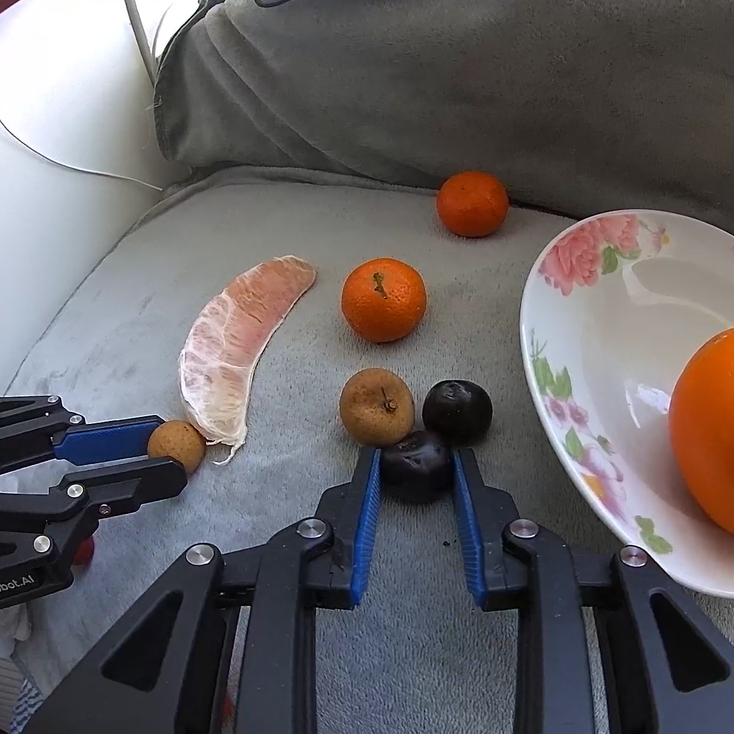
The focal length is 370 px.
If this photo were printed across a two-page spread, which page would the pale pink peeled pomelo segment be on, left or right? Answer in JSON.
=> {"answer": "left"}
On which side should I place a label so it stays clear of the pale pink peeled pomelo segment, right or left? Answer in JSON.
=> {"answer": "right"}
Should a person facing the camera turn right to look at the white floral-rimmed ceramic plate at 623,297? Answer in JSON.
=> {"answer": "no"}
